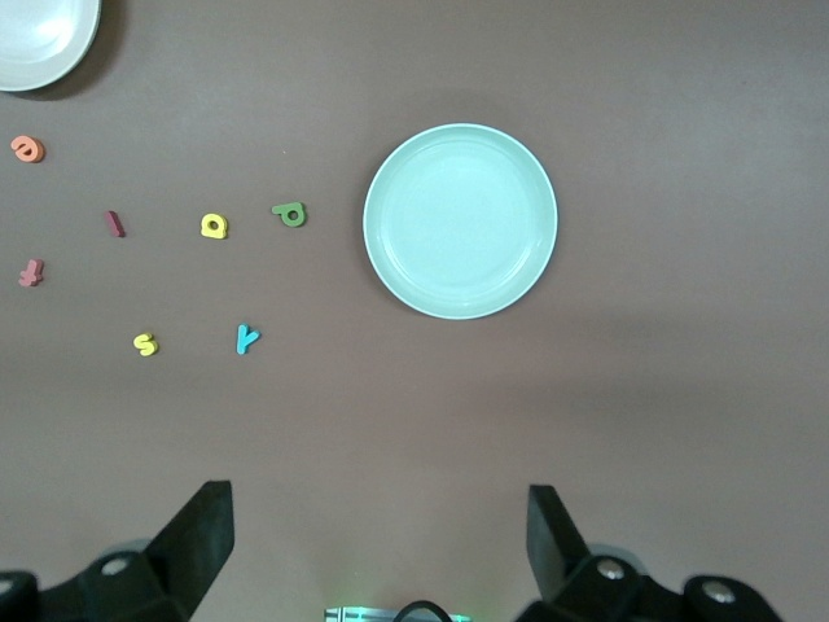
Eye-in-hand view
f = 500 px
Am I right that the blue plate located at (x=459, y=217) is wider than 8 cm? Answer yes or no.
Yes
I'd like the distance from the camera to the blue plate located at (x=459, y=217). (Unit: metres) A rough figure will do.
0.53
